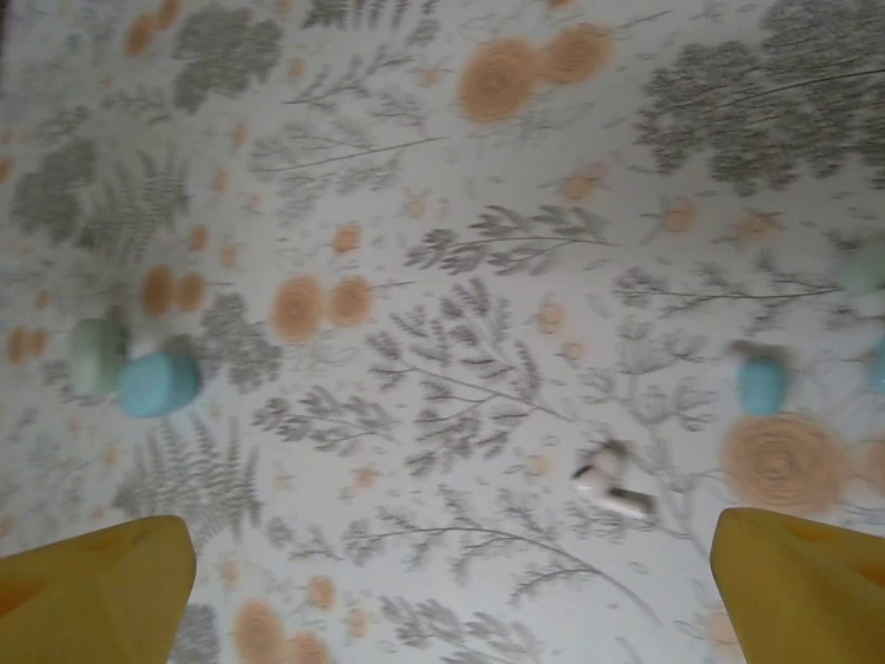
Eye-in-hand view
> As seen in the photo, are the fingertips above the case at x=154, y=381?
no
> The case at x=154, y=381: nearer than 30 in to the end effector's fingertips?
yes
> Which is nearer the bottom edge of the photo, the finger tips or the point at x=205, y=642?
the point at x=205, y=642
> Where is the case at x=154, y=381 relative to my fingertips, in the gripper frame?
7.5 in to the left, then 4.2 in down, then 9.3 in forward
